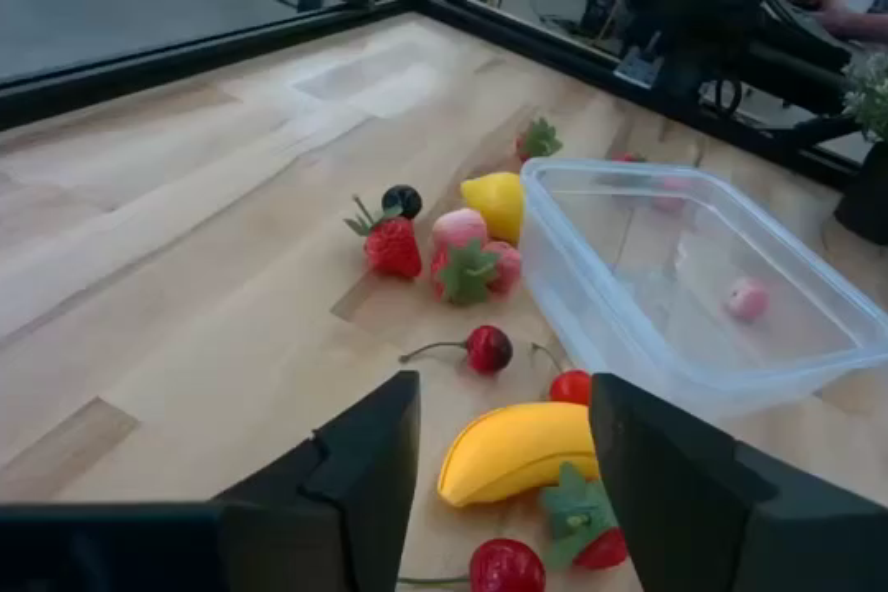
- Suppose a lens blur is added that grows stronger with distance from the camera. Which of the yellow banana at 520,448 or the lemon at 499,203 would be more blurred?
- the lemon
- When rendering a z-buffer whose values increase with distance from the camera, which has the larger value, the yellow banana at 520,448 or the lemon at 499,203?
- the lemon
